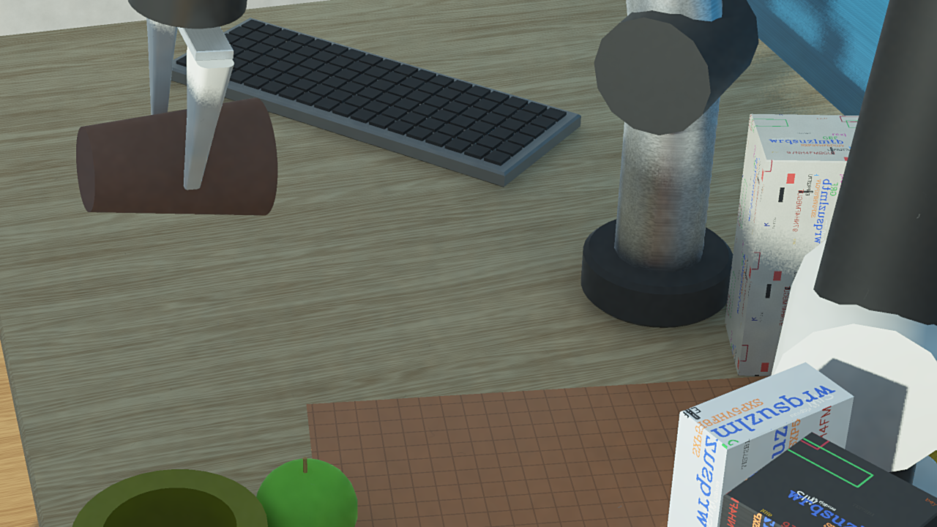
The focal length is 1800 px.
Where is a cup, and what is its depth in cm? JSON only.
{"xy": [156, 164], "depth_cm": 107.6}
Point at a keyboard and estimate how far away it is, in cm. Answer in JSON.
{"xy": [390, 102], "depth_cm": 155.5}
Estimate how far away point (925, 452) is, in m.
1.006
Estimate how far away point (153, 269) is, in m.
1.346
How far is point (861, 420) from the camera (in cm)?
100.6
